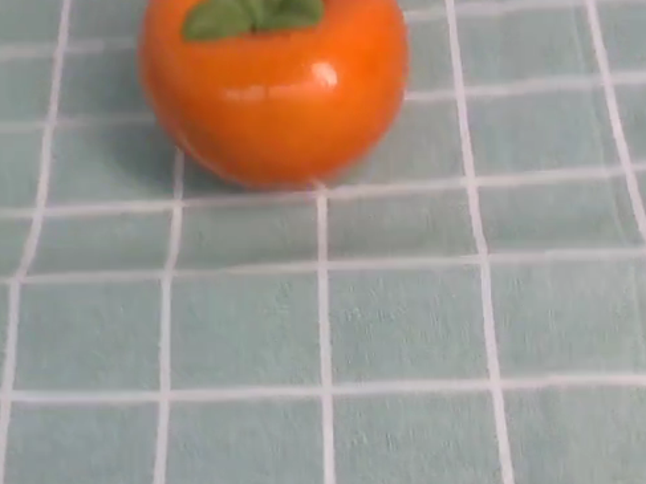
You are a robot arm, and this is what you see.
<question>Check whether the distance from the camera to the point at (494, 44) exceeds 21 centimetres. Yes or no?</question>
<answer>Yes</answer>
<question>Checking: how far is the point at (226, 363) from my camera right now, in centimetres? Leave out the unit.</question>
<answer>35.6</answer>
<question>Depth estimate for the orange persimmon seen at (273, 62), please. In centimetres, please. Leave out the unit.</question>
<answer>35.6</answer>
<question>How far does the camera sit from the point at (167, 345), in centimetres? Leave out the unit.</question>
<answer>36.1</answer>
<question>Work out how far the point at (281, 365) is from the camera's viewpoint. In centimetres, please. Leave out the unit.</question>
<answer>35.5</answer>
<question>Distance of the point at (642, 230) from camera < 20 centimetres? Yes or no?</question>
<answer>No</answer>
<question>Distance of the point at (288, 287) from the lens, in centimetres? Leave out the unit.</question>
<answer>37.2</answer>
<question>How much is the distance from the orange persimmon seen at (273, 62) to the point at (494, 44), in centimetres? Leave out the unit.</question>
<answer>11.2</answer>
